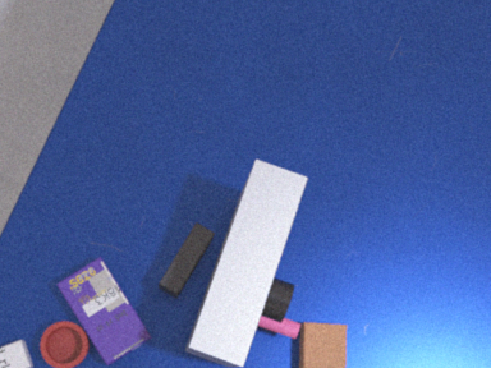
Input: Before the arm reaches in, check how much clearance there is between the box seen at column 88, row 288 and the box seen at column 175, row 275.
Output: Approx. 0.9 inches.
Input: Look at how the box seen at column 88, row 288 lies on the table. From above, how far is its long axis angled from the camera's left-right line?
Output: Approx. 56 degrees.
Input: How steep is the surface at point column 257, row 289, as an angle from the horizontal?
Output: Approx. 0 degrees.
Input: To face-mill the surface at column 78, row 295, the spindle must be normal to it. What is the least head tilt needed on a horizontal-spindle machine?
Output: Approx. 90 degrees.
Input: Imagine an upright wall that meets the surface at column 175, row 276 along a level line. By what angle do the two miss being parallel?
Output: Approx. 90 degrees.
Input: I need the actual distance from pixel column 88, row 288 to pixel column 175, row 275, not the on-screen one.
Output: Approx. 2.4 inches.
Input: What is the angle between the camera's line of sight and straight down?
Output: Approx. 15 degrees.
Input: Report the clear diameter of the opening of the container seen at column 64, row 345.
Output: Approx. 1.0 inches.
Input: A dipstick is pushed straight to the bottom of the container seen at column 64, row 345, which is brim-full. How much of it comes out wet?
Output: Approx. 0.5 inches.
